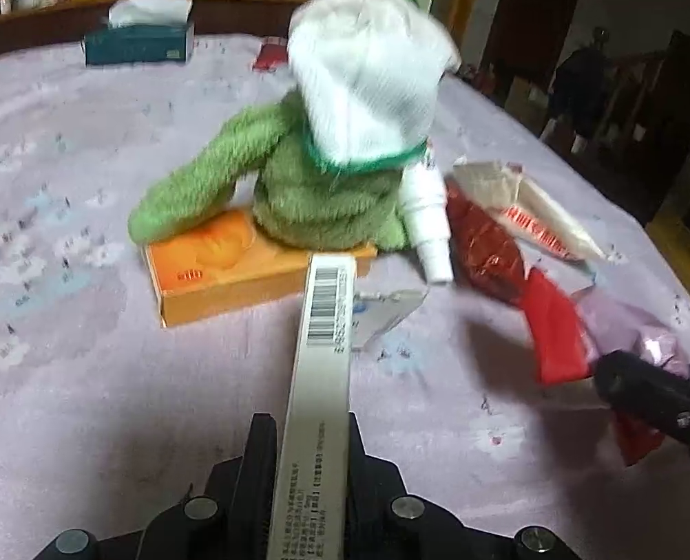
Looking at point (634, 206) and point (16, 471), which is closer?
point (16, 471)

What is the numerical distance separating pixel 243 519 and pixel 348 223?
12.1 centimetres

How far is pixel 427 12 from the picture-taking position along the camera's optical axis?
946mm

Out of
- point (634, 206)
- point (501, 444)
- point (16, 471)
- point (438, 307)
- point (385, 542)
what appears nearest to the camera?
point (385, 542)

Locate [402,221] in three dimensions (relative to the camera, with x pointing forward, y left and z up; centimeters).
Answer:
(21.5, -3.0, 3.0)

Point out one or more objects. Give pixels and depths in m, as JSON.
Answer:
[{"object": "orange box", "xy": [217, 267], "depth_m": 0.165}, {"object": "green towel", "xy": [307, 197], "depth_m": 0.146}, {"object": "barcode", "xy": [322, 309], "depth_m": 0.109}, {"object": "white cloth", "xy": [363, 72], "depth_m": 0.127}, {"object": "teal tissue box", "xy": [139, 42], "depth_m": 0.451}]

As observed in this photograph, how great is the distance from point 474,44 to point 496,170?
15.420ft

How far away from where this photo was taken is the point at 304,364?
93 mm

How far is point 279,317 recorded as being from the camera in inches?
7.18

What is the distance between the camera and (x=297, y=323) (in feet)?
0.59

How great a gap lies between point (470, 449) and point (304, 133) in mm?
132

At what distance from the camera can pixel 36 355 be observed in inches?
5.40

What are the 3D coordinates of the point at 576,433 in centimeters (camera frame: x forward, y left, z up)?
(16.3, -10.7, -6.6)

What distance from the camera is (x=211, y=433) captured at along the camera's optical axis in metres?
0.13

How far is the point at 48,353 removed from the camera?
0.14m

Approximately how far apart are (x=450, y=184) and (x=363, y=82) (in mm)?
203

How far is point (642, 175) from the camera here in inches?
91.84

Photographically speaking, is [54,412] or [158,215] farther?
[158,215]
